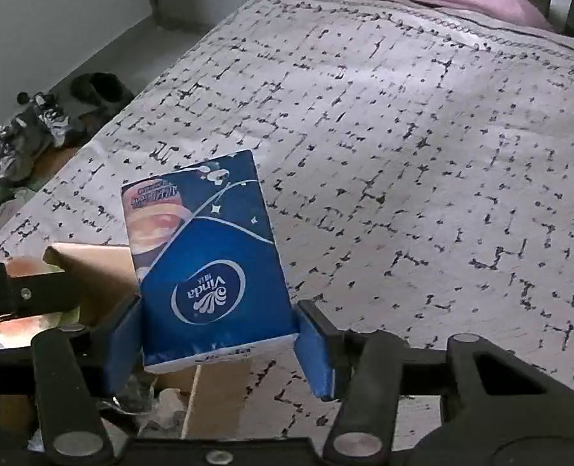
**From this vantage point, how far off is point [257, 89]?**
57.8 cm

**What's the range from the camera to point [85, 152]?**
53.6 cm

**camera distance: point [566, 146] less than point [287, 48]?**
yep

**please estimate depth for point [335, 18]**
64.8 cm

**Less than 19 cm between the lens and point [60, 237]?**
nope

**Tell me the distance from the viewpoint to point [286, 337].**
13.0 cm

**Based on this photo, what's the distance between point [566, 146] and point [335, 18]?**
38.0 cm

